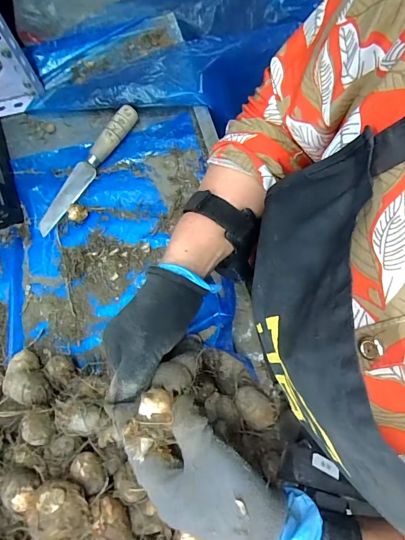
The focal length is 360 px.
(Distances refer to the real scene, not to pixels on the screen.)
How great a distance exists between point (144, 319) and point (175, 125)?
0.322 meters

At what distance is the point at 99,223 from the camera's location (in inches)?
18.74

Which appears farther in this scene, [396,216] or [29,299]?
[29,299]

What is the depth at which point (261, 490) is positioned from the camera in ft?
0.827

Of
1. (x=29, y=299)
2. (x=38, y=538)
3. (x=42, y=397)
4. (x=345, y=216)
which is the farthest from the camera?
(x=29, y=299)

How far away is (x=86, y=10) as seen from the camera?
2.625ft

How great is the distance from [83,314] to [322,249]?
335 mm

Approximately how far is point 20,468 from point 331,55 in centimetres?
44.2

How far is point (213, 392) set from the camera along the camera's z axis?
1.295 feet

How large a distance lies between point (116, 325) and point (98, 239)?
203 millimetres

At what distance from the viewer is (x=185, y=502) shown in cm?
24.5

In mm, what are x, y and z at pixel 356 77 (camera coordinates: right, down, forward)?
(94, -118, 218)

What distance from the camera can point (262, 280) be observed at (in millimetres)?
248

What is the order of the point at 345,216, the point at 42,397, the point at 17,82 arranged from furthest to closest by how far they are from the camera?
the point at 17,82
the point at 42,397
the point at 345,216

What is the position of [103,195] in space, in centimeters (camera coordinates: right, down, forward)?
(-13.4, -10.2, 48.3)

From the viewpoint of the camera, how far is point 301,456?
0.296 m

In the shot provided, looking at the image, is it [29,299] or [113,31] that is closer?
[29,299]

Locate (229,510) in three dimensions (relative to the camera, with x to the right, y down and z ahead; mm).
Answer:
(18, 162, 240)

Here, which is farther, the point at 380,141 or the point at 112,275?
the point at 112,275

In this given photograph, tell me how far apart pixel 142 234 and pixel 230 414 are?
9.73 inches

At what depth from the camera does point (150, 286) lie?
29.6 centimetres

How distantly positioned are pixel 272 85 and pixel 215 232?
0.429ft

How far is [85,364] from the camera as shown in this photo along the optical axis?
0.437 m
